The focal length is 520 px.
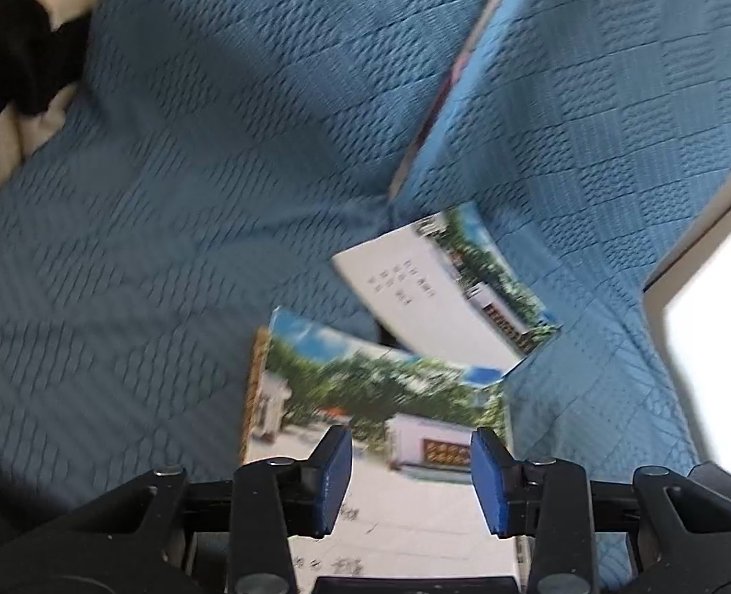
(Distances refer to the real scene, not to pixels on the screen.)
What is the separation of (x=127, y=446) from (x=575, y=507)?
283 millimetres

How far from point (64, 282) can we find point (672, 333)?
0.747 m

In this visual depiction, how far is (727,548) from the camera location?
55 millimetres

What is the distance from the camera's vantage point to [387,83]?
0.455 m

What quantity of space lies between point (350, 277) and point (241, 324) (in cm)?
11.2

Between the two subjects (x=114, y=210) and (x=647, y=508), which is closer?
(x=647, y=508)

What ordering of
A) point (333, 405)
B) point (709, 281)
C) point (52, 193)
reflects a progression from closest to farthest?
1. point (333, 405)
2. point (52, 193)
3. point (709, 281)

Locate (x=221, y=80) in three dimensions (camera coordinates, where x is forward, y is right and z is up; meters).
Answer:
(0.457, -0.143, 0.209)

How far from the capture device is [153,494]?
0.086 meters

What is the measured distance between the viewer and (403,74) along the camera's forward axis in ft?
1.462

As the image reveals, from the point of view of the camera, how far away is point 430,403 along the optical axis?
0.337 m

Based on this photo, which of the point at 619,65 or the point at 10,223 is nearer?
the point at 10,223

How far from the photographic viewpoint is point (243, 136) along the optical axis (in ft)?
1.597

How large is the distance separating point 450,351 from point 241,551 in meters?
0.379

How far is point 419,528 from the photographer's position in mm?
276

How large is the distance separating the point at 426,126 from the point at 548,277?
0.736 ft

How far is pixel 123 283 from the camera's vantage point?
0.357 m

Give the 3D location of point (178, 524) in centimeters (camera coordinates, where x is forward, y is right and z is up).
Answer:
(7.9, -3.3, -3.9)

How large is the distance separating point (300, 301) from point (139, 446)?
0.174 meters

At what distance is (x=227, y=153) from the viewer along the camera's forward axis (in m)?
0.487

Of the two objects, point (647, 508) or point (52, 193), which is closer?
point (647, 508)

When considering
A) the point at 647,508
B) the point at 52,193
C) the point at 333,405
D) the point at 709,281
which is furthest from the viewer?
the point at 709,281

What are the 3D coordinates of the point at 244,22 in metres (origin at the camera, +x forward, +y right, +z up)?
(0.420, -0.116, 0.253)
